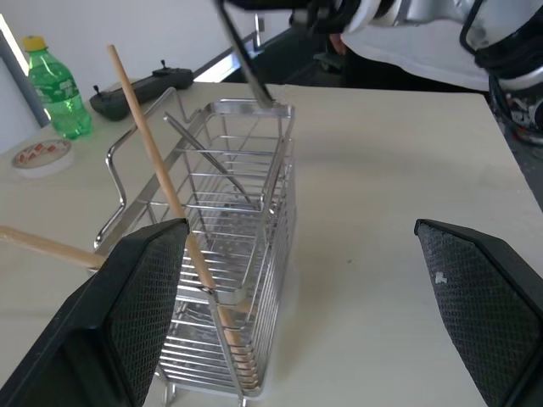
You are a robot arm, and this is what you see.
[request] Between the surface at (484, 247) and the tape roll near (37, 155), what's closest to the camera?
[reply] The surface at (484, 247)
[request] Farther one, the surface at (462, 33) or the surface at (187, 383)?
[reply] The surface at (462, 33)
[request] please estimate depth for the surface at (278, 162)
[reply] 22.7 cm
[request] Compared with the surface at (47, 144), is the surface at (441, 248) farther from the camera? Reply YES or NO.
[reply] NO
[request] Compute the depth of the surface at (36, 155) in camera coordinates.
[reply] 52.8 cm
